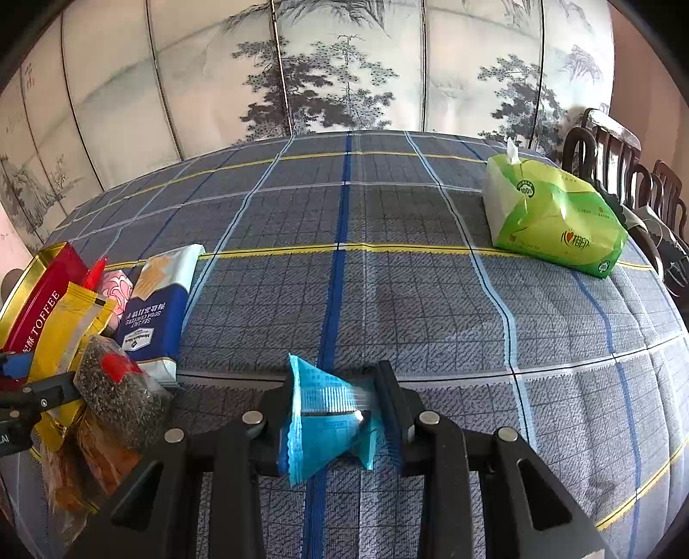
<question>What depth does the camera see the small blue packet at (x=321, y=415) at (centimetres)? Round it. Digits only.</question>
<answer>9</answer>
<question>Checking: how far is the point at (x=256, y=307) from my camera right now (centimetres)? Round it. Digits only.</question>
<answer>16</answer>
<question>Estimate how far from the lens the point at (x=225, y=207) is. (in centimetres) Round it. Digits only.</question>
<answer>26</answer>
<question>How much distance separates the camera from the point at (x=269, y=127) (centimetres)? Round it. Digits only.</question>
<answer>78</answer>
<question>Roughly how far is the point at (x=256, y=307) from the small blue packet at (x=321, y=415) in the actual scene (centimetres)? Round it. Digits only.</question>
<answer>9</answer>
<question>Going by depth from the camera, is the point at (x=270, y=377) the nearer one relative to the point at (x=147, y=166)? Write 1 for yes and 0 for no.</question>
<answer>1</answer>
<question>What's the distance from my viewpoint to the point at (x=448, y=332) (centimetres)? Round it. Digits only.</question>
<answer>14</answer>
